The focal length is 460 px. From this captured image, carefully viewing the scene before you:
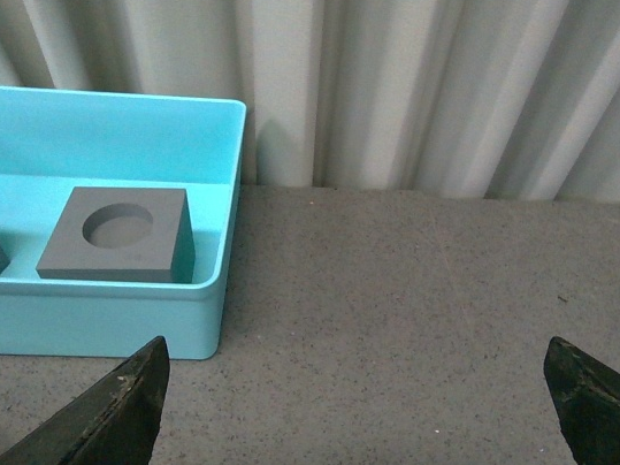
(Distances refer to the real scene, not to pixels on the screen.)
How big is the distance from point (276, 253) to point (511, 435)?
250mm

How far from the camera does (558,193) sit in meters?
0.591

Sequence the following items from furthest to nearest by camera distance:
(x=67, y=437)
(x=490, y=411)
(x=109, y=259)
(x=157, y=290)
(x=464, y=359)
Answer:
1. (x=464, y=359)
2. (x=490, y=411)
3. (x=109, y=259)
4. (x=157, y=290)
5. (x=67, y=437)

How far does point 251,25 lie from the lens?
44.2 centimetres

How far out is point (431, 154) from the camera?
1.842 feet

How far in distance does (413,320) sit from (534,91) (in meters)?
0.294

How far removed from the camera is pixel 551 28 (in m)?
0.436

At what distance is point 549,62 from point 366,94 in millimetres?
194

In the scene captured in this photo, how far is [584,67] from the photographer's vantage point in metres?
0.472

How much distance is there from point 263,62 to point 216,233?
0.172 m

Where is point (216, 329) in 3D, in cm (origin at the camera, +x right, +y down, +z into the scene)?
(-6.8, 7.1, 33.1)

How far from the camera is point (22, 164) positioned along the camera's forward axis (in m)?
0.490

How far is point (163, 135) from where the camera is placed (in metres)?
0.476

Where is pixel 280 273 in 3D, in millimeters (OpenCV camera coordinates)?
(-28, 38, 427)

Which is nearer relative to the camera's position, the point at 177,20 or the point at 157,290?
the point at 157,290

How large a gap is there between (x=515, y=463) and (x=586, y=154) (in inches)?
15.81

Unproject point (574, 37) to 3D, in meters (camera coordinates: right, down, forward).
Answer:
(0.268, -0.197, 0.465)

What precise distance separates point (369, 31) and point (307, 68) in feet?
0.238

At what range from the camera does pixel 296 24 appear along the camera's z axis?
411 millimetres

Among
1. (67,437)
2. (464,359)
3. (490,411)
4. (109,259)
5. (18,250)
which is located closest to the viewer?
(67,437)

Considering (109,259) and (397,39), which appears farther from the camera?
(397,39)

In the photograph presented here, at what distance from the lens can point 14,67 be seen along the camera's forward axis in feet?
1.460

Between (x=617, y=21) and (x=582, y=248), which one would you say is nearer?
(x=617, y=21)
